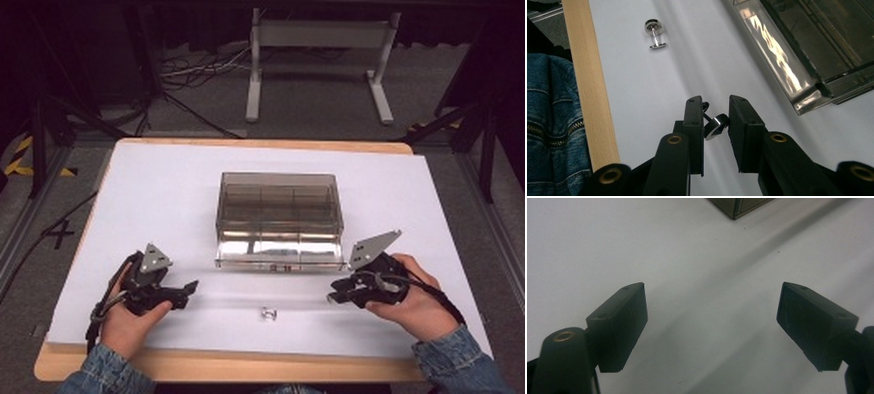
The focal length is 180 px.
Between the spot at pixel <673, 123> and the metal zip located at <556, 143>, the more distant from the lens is the metal zip located at <556, 143>.
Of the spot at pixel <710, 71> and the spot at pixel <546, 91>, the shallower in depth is the spot at pixel <710, 71>.
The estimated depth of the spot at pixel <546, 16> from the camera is 1.122 m.
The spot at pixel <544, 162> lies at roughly 0.175 m from the camera.
